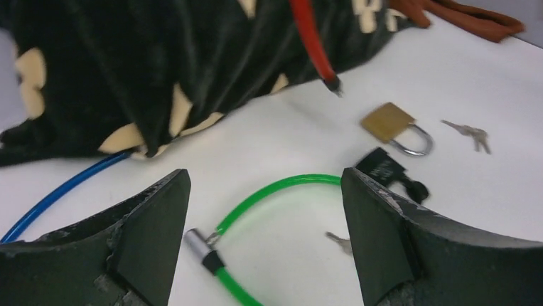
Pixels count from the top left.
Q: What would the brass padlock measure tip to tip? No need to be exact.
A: 10 centimetres
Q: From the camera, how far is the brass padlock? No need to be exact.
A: 46 centimetres
